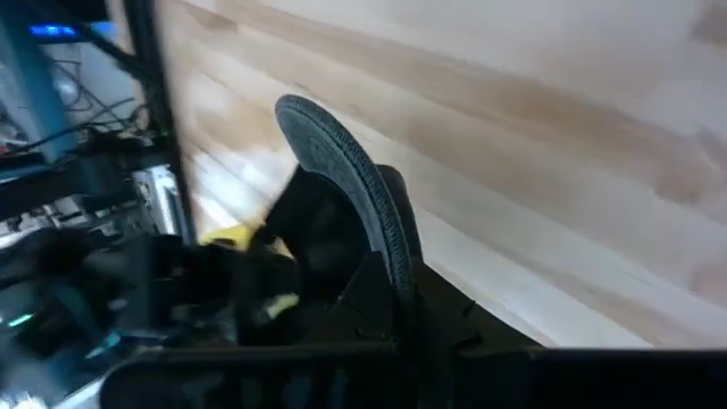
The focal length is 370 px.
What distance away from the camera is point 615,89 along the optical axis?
0.631ft

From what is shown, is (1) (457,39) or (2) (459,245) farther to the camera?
(2) (459,245)

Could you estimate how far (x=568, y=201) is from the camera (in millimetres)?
230

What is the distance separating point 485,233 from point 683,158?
0.13 m

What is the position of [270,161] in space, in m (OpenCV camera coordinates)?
(-0.119, -0.058, 0.457)

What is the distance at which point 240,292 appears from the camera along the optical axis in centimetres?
26.3

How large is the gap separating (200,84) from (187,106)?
2.89 inches

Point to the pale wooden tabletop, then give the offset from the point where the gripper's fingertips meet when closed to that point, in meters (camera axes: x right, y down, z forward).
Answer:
(545, 135), offset (0.100, -0.064, 0.115)

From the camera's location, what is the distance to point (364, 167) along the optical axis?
9.4 centimetres

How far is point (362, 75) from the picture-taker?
1.004 ft

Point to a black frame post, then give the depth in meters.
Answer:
(152,78), 0.571 meters

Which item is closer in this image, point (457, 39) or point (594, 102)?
point (594, 102)

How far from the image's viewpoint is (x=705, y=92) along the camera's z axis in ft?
0.56

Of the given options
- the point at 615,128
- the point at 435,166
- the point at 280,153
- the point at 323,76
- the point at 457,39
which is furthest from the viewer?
the point at 280,153

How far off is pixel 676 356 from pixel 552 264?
0.24 meters

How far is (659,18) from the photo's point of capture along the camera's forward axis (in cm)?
17.1

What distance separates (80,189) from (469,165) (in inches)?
22.81

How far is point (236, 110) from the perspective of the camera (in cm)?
46.7

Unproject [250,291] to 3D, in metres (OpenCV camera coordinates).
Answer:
(-0.083, 0.059, 0.262)
